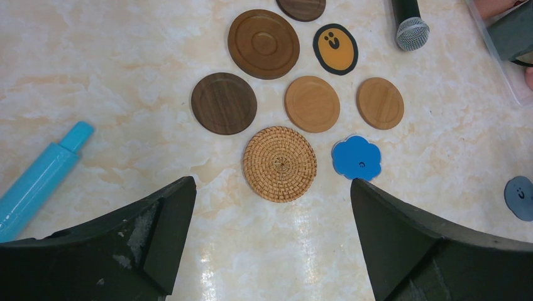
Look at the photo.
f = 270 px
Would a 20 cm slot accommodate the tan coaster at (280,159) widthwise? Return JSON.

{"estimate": true}

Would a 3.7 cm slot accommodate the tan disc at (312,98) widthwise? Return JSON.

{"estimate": false}

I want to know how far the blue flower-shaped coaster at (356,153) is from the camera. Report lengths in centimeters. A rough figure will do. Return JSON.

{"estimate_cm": 42}

